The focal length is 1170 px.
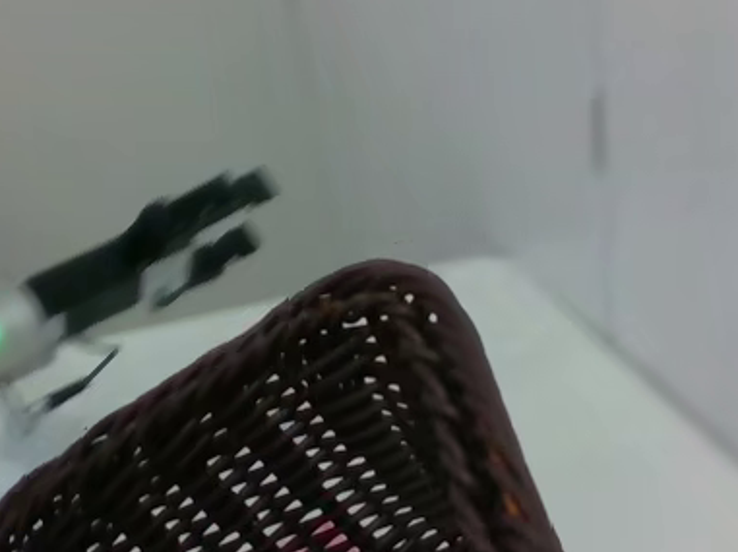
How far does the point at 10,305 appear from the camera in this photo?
539mm

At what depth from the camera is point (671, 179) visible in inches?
25.60

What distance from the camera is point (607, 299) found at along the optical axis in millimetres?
760

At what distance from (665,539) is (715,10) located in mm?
259

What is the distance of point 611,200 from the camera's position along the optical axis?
720 mm

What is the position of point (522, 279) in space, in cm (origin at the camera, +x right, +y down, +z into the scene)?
(11.5, 0.3, 88.9)

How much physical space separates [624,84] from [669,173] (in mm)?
60

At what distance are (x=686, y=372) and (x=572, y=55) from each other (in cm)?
20.2

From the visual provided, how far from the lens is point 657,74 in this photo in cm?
63.7

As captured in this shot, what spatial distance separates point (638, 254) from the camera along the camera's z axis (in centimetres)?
70.5

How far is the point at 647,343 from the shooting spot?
2.358ft

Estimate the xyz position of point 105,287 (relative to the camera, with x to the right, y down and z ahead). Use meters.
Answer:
(-0.131, 0.006, 0.580)

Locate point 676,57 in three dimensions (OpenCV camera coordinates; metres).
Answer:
(0.157, -0.111, 0.617)

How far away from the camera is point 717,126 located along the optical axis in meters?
0.597

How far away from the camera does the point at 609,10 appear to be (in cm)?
67.0

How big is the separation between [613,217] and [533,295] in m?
0.152
